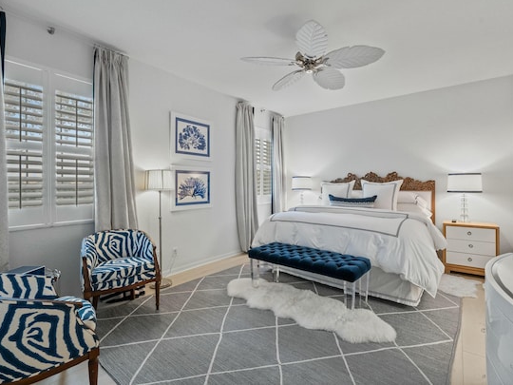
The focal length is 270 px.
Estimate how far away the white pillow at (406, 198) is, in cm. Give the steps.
Edges: (397, 197), (416, 198)
True size ≈ 32.0 cm
Size in pixels = sqrt((416 - 397)^2 + (198 - 197)^2) = 19 px
Depth = focal length * true size / size in pixels = 270 * 32.0 / 19 = 454.7 cm
